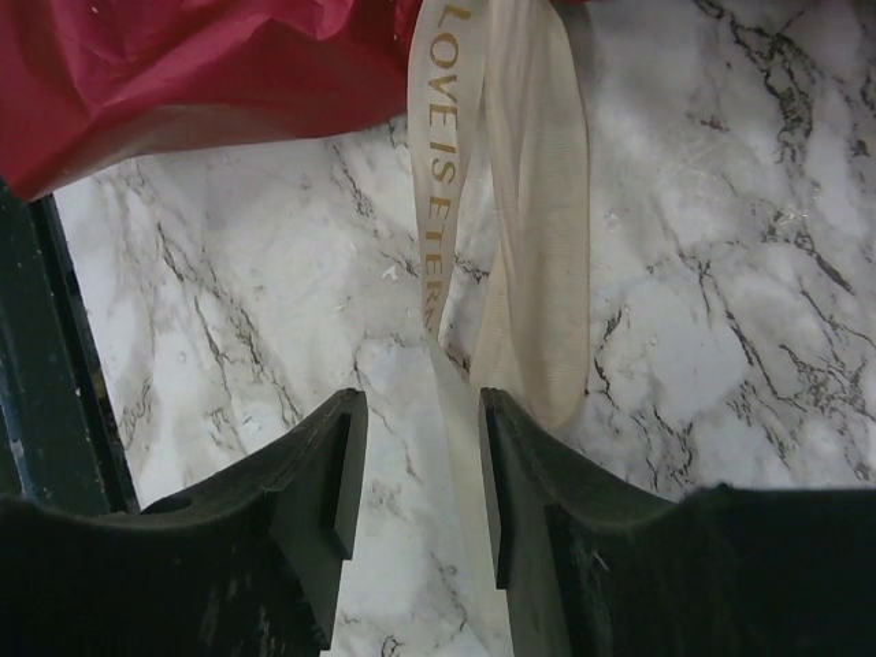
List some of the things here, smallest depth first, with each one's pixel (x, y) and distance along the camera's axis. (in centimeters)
- cream ribbon: [515, 56], 14.5 cm
- red wrapping paper: [86, 86], 14.9 cm

